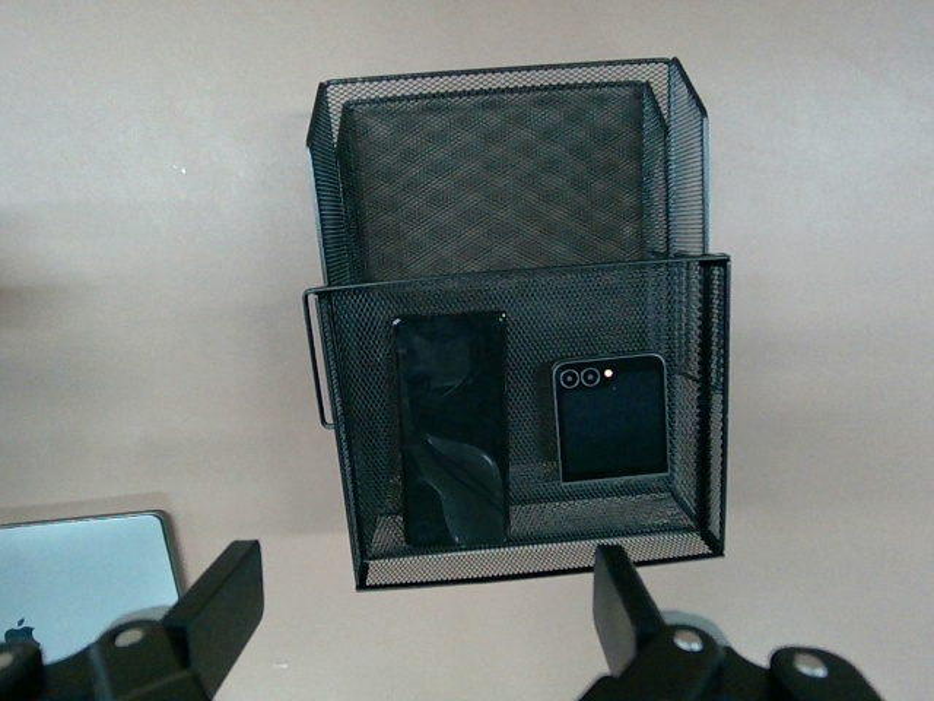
[INFO] the small dark phone at pixel column 448, row 354 est. width (cm): 6.8
[INFO] the small dark phone at pixel column 448, row 354 len (cm): 15.4
[INFO] depth of the small dark phone at pixel column 448, row 354 (cm): 35.0
